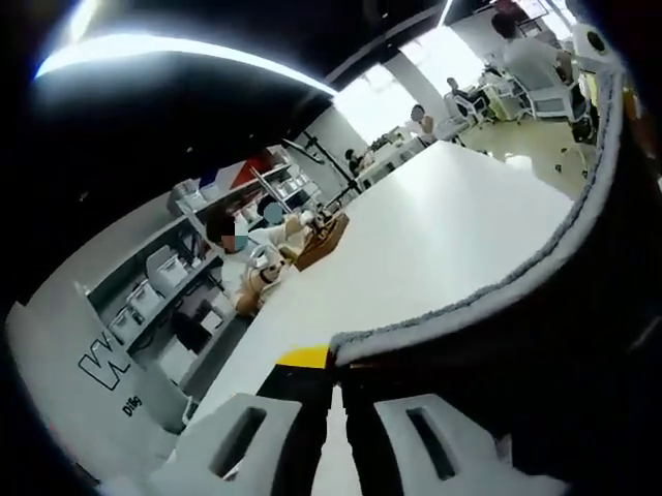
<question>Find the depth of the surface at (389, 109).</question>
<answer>approximately 425.0 centimeters</answer>
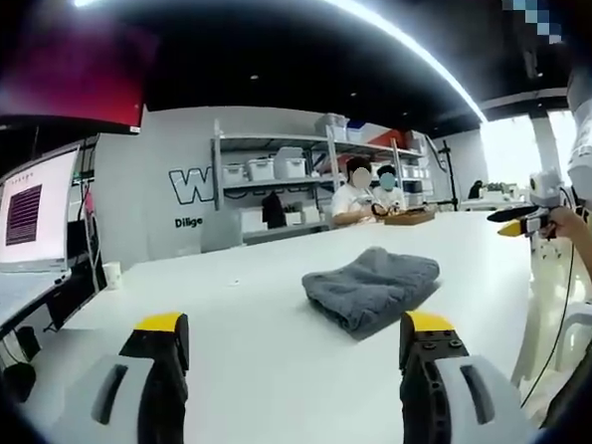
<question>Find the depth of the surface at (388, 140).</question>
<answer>approximately 431.5 centimeters</answer>
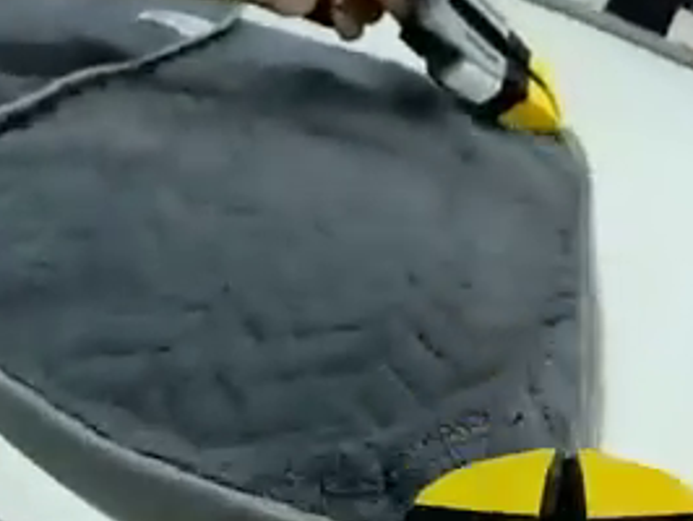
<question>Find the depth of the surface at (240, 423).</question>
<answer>approximately 12.2 centimeters</answer>
